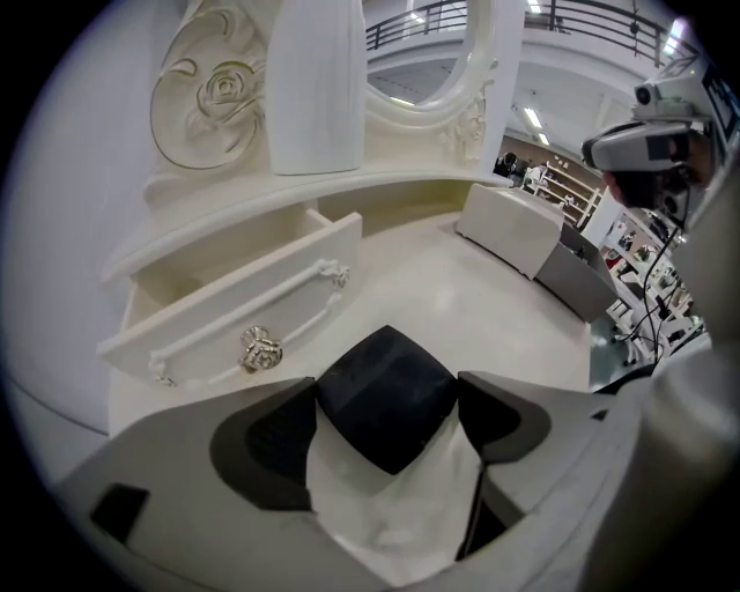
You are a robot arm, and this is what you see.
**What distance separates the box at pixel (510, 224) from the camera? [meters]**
0.194 m

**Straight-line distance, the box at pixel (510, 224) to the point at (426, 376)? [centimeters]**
22.8 cm

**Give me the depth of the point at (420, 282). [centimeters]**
17.9 cm

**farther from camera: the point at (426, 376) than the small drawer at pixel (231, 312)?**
yes

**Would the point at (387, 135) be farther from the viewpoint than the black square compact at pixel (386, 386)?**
yes

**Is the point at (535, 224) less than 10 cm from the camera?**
no

